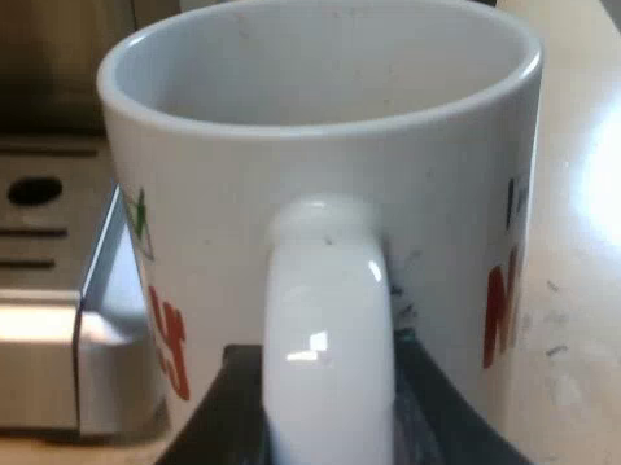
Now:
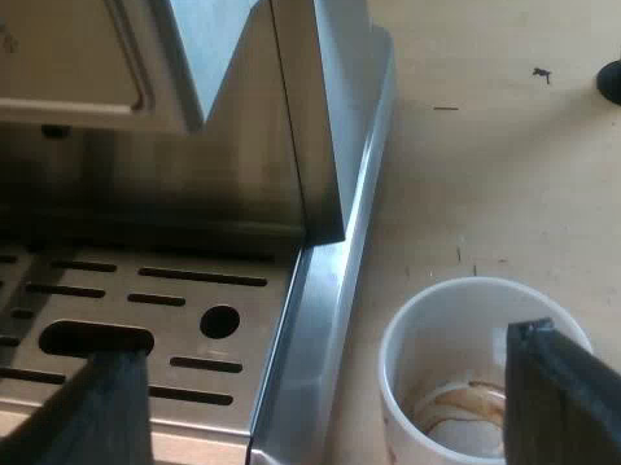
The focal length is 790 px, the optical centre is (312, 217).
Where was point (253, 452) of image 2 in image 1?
[84, 318]
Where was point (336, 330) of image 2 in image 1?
hidden
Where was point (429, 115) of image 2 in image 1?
hidden
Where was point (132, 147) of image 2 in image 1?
out of view
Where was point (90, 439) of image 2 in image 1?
on the gripper
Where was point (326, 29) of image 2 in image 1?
out of view
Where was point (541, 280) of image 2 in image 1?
hidden
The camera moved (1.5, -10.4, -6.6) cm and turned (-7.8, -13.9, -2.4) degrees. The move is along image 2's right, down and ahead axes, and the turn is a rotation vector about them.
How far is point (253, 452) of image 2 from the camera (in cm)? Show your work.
Match in image 1: (84, 318)
Lens distortion: small
Without the rotation = (84, 318) rotated by (7.8, 13.9, 2.4) degrees = (281, 202)
Disparity in y = 202 - 452 = -250 px
Pixels from centre = 202 - 217 = -15 px
Depth = (focal length * move down - pixels from centre * move ahead) / disparity = (790 * (-10.4) - (-15) * (-6.6)) / (-250) = (-8216 - 99) / (-250) = -8315 / (-250) = 33.3 cm
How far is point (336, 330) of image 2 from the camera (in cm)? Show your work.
Match in image 1: hidden, so can't triangulate
Depth by eye: about 37.8 cm
